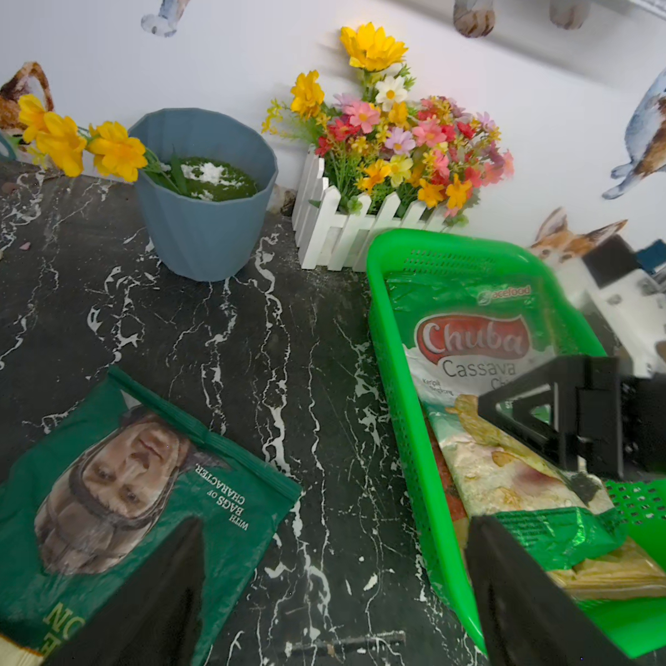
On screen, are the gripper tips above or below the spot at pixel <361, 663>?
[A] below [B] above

B

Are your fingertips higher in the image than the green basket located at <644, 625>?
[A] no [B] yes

B

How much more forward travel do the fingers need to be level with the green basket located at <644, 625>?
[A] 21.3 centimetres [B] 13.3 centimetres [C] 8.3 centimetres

C

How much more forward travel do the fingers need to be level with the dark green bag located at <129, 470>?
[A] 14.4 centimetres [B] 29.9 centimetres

A

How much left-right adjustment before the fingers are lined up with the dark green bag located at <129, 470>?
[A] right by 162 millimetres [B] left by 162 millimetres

B

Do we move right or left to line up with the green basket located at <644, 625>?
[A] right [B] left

A

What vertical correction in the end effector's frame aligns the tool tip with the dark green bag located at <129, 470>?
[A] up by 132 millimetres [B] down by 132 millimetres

B

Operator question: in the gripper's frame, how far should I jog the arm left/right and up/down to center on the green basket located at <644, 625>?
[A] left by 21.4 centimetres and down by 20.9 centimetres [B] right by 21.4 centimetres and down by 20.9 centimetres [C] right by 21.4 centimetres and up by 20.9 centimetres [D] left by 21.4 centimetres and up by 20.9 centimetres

B

